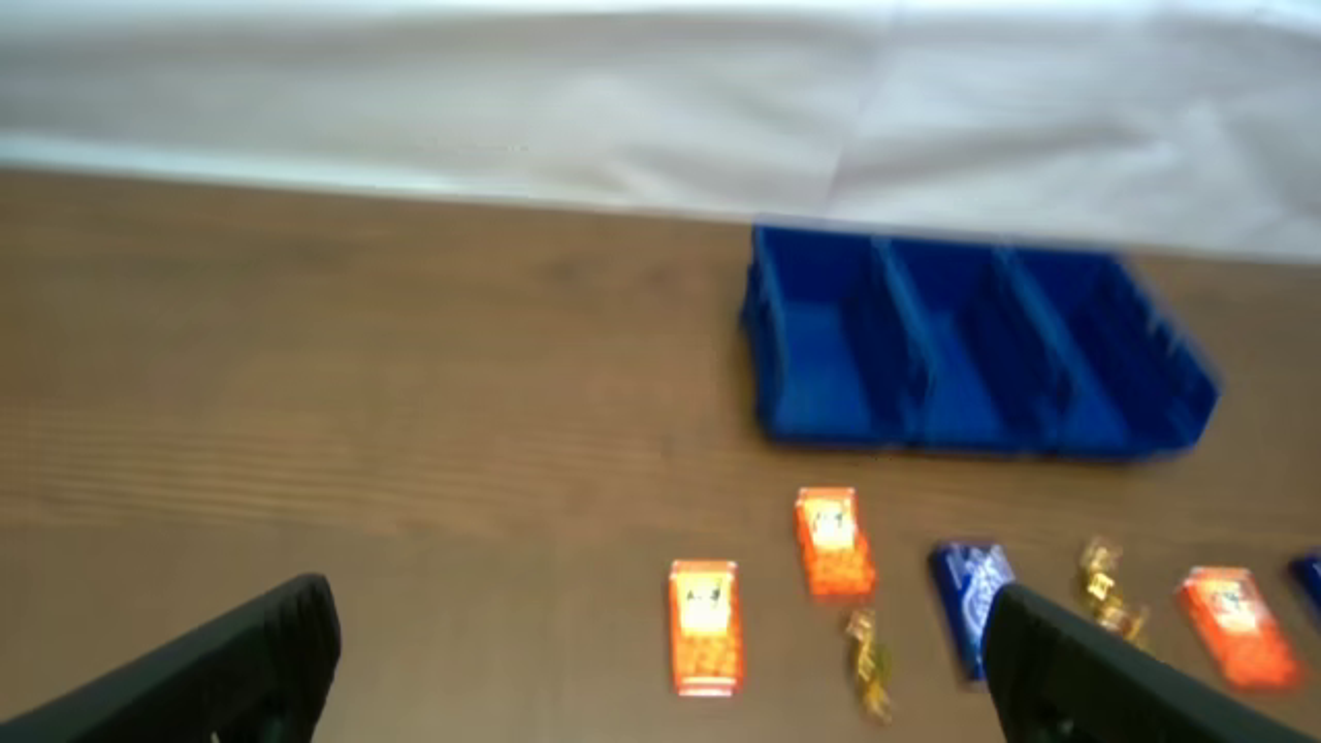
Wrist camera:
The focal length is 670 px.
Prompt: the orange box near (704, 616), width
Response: 3.8cm

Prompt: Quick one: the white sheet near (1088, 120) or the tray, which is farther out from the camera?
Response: The white sheet

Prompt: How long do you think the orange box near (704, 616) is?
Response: 7.3cm

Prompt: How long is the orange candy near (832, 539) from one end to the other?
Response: 7.3cm

